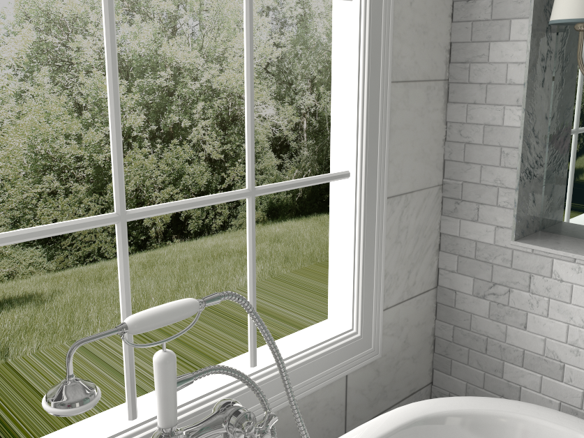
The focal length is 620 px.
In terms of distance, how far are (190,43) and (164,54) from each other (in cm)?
40

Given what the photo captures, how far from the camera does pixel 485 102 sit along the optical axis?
2040mm

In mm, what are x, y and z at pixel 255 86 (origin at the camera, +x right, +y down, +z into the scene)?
(-481, -1752, 8119)

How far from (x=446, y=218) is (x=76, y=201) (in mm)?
5296

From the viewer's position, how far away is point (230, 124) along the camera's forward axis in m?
7.95

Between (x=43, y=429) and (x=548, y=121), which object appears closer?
(x=548, y=121)

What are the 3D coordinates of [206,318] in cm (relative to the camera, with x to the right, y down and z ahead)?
(-105, 121, 757)

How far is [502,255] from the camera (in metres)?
2.09

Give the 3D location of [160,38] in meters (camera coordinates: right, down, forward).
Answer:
(-1.51, -2.08, 6.99)

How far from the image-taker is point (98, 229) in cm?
690

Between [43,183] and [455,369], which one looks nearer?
[455,369]

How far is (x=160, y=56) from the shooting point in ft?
23.1

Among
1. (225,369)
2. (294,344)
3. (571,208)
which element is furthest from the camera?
(571,208)

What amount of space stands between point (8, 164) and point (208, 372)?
5466 millimetres

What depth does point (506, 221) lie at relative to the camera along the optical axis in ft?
6.77

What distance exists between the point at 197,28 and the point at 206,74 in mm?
568

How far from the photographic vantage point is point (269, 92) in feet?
27.3

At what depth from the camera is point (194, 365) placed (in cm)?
640

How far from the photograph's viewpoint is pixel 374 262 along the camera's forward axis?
6.57 feet

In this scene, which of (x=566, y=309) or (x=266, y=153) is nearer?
(x=566, y=309)

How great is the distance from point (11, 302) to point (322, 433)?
209 inches

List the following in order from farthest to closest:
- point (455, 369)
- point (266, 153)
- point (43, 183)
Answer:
point (266, 153), point (43, 183), point (455, 369)

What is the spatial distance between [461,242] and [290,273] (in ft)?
23.0
